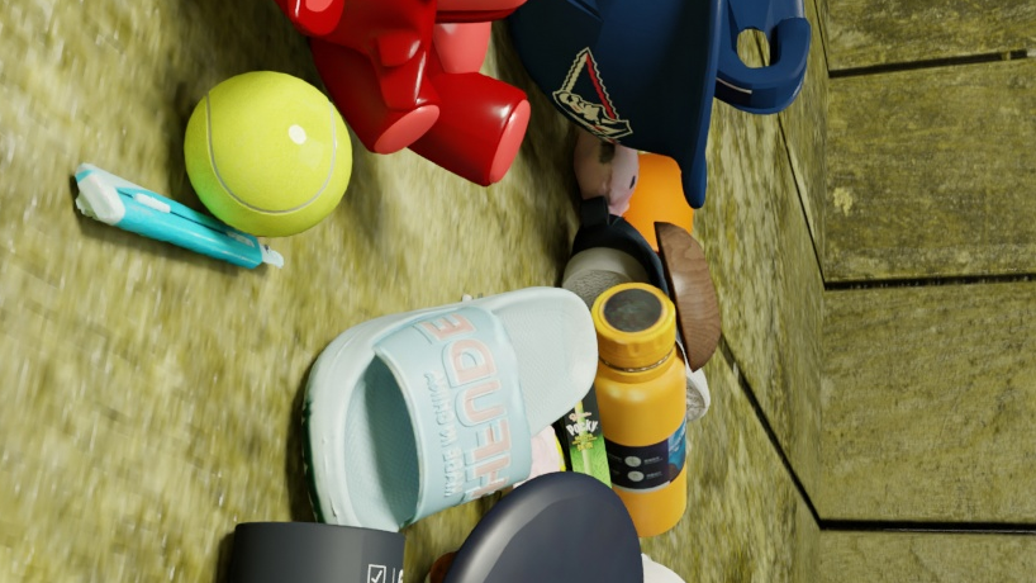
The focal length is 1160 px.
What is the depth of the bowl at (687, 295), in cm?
86.9
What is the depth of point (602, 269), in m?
0.930
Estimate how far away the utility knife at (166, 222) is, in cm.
46.3
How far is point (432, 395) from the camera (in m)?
0.577
